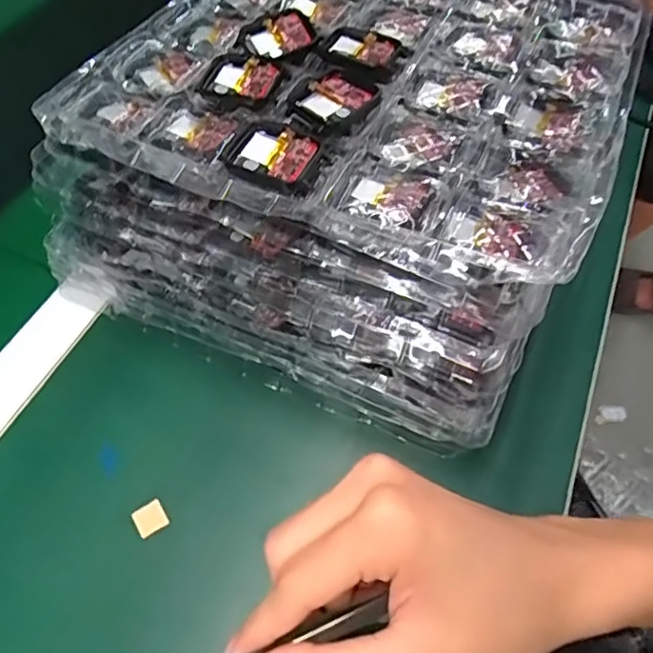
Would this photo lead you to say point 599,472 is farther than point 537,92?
Yes

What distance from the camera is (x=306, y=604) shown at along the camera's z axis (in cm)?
24.3

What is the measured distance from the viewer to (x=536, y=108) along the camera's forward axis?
1.100ft

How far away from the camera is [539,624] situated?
0.825 feet

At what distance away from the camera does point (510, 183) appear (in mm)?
296

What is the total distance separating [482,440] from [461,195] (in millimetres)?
123

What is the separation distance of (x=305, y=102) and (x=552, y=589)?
0.254 metres

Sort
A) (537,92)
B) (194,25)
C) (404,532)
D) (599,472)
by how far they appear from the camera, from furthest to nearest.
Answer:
(599,472)
(194,25)
(537,92)
(404,532)

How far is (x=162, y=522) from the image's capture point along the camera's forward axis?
31.8 cm

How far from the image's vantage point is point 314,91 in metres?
0.322

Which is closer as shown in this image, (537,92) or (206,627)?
(206,627)

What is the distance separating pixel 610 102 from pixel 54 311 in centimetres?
36.2

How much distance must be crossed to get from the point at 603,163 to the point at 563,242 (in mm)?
50

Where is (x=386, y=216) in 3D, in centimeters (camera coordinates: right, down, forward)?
(2.8, -5.1, 27.9)

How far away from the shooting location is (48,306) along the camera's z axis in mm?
404

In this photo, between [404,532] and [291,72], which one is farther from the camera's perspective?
[291,72]

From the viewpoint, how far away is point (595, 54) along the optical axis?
350 mm

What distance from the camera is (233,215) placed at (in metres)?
0.319

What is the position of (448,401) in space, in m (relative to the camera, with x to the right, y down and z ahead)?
(0.061, 0.037, 0.316)

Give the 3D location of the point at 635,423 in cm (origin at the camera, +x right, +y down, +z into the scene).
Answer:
(54.0, 16.7, 112.0)

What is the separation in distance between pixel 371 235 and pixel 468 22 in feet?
0.628

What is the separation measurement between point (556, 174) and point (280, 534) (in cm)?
21.4

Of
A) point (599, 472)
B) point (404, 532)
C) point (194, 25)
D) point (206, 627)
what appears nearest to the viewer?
point (404, 532)
